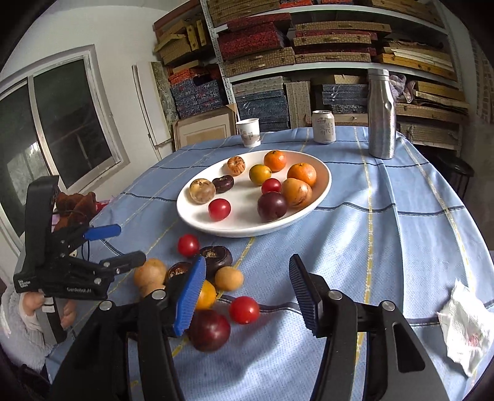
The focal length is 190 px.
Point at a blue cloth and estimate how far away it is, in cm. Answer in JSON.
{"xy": [391, 233], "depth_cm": 18.2}
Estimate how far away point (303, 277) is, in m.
0.092
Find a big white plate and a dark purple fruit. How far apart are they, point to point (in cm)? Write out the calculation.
Big white plate: pixel (244, 221), depth: about 26.5 cm
Dark purple fruit: pixel (271, 204), depth: about 23.5 cm
Gap across the image: about 4.2 cm
Depth gap = 26.5 - 23.5 = 3.0 cm
Distance = sqrt(gap across the image^2 + depth gap^2) = sqrt(4.2^2 + 3.0^2) = 5.2 cm
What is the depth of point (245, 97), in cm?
128.4
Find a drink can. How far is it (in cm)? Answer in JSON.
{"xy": [323, 118], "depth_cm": 43.1}
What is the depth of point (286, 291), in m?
0.171
